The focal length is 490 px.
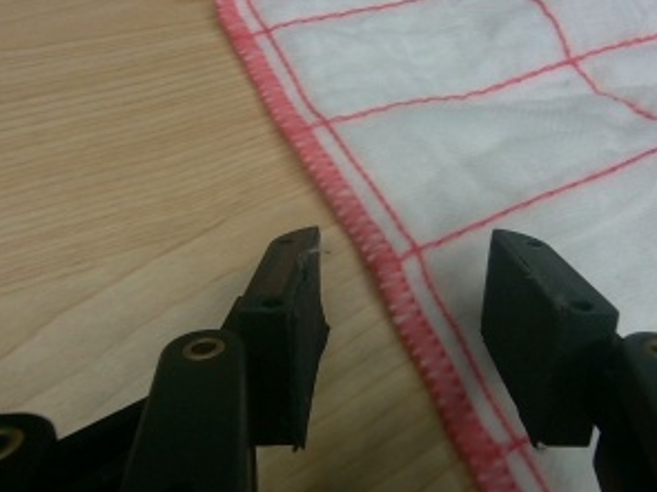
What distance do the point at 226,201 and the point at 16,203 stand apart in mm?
52

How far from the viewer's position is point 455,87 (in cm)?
14.8

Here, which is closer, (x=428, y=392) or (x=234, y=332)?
(x=234, y=332)

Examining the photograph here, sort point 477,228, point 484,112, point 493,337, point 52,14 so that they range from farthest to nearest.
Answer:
1. point 52,14
2. point 484,112
3. point 477,228
4. point 493,337

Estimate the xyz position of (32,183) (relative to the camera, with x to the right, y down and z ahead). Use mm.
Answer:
(-76, -16, 130)

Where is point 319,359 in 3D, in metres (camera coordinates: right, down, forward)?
(-0.002, 0.024, 0.104)

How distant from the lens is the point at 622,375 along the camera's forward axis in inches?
2.43

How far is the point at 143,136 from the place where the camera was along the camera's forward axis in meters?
0.14

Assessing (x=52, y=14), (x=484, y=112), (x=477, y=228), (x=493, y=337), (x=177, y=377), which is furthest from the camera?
(x=52, y=14)

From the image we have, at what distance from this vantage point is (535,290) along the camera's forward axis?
73 mm

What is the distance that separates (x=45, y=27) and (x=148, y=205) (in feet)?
0.27

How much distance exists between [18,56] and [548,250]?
0.16 m

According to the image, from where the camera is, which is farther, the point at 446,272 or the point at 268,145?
the point at 268,145

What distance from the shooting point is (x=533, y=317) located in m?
0.07

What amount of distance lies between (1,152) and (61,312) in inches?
2.11

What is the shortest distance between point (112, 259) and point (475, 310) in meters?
0.09

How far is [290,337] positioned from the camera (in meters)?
0.07

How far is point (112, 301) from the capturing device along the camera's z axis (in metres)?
0.11

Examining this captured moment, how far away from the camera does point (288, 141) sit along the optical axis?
137mm

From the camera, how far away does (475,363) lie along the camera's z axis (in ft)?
0.34

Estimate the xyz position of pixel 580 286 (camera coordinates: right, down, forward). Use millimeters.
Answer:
(39, 6, 73)

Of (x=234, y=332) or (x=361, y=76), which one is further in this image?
(x=361, y=76)

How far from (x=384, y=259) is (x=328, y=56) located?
0.07m
